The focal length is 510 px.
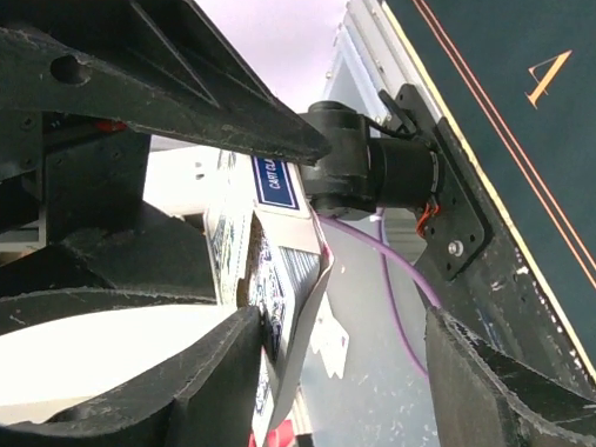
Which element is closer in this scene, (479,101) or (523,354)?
(523,354)

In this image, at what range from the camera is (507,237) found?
0.379 meters

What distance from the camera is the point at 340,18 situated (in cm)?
66.9

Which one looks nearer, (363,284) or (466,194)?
(466,194)

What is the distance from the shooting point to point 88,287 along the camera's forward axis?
19.7 cm

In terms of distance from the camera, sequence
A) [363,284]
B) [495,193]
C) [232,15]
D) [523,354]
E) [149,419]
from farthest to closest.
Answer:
[232,15], [363,284], [495,193], [523,354], [149,419]

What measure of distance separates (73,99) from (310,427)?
2.301 feet

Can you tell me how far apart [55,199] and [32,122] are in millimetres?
35

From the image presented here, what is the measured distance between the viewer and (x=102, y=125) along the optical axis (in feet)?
0.674

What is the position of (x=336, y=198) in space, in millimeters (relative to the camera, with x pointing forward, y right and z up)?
(404, 31, 19)

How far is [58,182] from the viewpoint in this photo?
198 mm

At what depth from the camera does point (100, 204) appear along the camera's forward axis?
0.718 ft

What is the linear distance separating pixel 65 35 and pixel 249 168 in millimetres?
68

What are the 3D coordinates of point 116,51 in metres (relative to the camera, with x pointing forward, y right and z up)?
(0.178, -0.059, 0.056)

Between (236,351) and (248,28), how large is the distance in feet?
2.027

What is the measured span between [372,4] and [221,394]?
58.5 centimetres

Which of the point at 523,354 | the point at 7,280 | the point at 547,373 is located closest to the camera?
the point at 7,280

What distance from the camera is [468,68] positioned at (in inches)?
16.84

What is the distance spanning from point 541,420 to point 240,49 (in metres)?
0.675

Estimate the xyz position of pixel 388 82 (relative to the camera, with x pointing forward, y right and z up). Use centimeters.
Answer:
(55.8, 10.0, 15.2)

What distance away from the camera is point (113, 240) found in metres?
0.218

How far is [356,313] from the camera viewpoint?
61.3 centimetres

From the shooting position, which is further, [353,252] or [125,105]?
[353,252]
